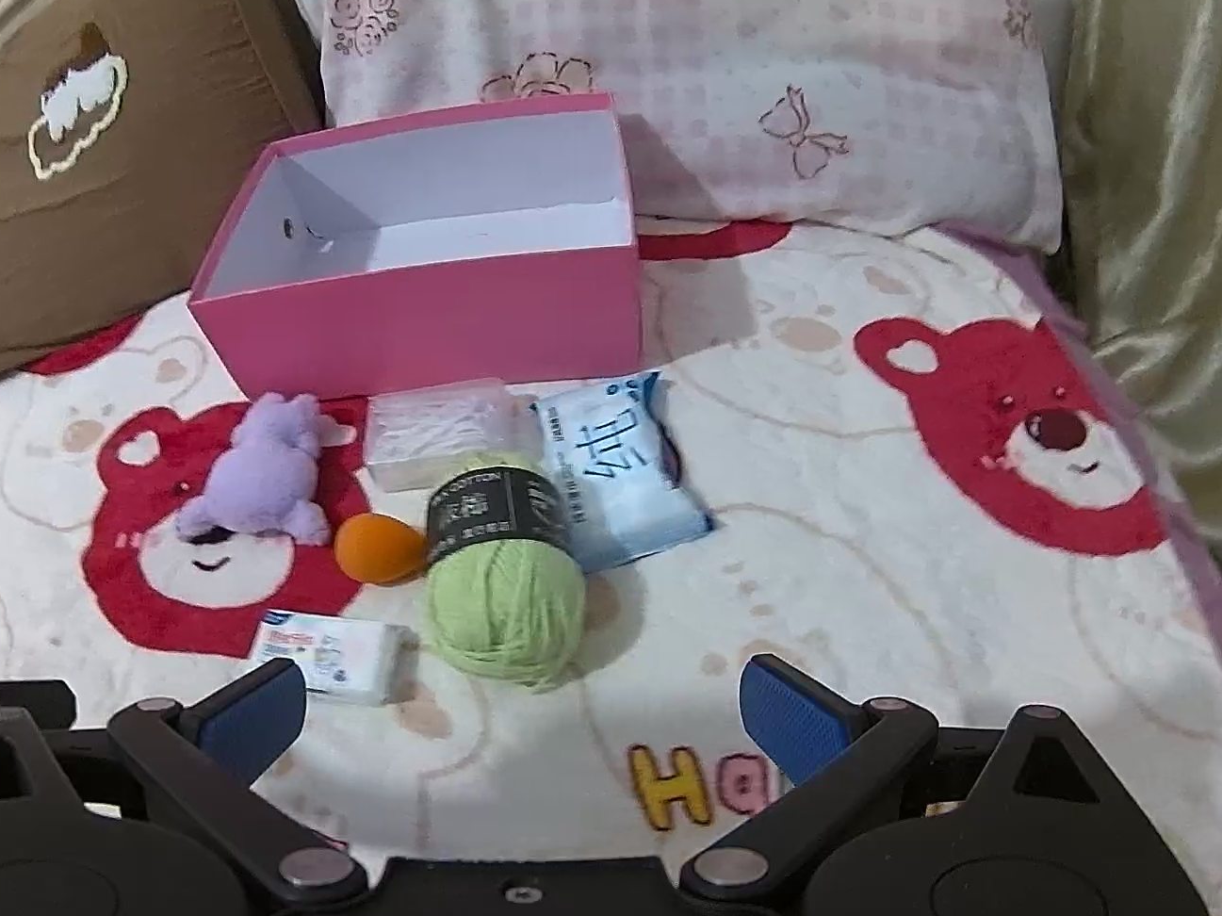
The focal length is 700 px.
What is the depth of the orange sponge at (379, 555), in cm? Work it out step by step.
True size ≈ 4.0 cm
Endpoints: (376, 585), (384, 516)
Size in the image = √((384 − 376)² + (585 − 516)²) = 69 px
Depth = focal length × true size / size in the image = 700 × 4.0 / 69 = 40.6 cm
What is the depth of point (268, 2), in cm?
47.5
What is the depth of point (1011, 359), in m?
0.413
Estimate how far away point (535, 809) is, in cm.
30.7
